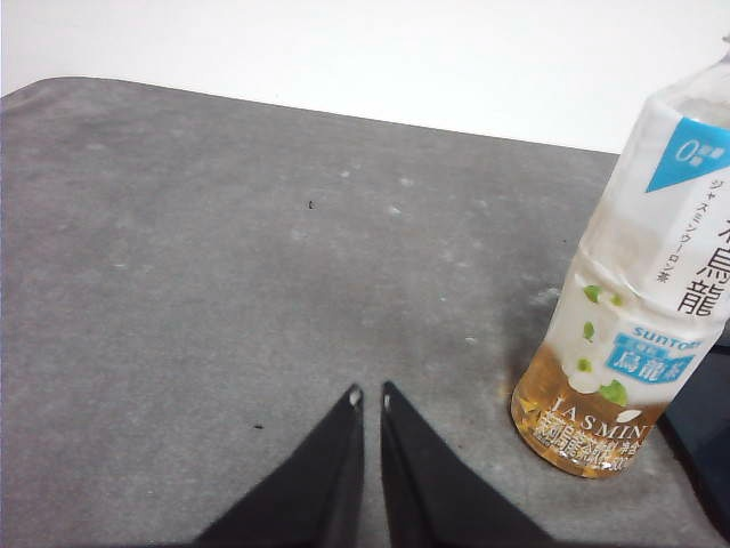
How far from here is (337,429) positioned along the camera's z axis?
97 mm

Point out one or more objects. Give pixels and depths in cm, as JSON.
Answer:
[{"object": "jasmine bottle", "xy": [639, 297], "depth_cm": 20.5}]

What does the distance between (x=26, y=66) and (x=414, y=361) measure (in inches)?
26.42

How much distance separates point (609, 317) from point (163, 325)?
23.8 cm

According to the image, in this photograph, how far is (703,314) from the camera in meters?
0.19

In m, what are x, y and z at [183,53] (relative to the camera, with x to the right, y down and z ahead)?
(-0.241, -0.280, 0.658)

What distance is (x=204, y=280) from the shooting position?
1.141ft

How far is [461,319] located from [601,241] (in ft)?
0.49

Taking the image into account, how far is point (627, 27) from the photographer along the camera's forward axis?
2.112 ft

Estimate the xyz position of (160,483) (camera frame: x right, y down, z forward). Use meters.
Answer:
(-0.091, 0.089, 0.223)

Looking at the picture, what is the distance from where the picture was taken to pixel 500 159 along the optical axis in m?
0.64

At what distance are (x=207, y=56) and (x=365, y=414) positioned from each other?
0.56 m

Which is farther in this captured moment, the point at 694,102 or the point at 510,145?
the point at 510,145

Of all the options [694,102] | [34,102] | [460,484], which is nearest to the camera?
[460,484]

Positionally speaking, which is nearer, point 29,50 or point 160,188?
point 160,188

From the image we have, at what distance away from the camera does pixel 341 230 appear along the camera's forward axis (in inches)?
17.02

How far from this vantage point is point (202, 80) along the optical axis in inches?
26.68

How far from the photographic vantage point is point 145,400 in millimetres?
259
